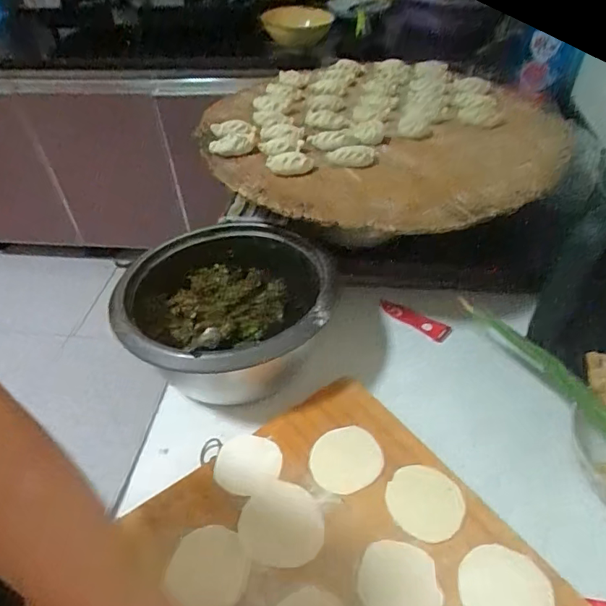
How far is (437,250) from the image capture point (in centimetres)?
65.9

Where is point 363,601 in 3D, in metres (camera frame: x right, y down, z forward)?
(0.050, 0.245, 0.410)

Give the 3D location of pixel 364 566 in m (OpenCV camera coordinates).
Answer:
(0.052, 0.225, 0.426)

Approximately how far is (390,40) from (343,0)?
6.94 inches

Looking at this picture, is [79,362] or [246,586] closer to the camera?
[246,586]

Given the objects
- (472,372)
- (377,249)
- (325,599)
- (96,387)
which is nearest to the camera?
(325,599)

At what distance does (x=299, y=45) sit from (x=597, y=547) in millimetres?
1096

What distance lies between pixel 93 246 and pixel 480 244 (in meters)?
1.636

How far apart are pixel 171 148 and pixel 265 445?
132.6cm

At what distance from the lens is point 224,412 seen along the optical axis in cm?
57.6

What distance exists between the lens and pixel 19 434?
30.2 centimetres

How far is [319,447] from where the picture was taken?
1.665ft

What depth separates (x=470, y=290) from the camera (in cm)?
70.3

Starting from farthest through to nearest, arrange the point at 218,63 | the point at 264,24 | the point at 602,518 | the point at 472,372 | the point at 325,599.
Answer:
the point at 218,63 > the point at 264,24 > the point at 472,372 > the point at 602,518 > the point at 325,599

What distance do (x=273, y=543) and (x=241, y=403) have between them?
172 mm

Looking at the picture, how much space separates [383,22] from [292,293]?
42.03 inches

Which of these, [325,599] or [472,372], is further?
[472,372]

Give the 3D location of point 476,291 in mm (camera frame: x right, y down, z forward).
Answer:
(245, -16, 703)

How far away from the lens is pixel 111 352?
167.6 cm

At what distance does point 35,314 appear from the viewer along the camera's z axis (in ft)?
5.830

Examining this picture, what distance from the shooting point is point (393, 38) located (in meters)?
1.447

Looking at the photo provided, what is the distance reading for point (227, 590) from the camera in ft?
1.361

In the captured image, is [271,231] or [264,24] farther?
[264,24]
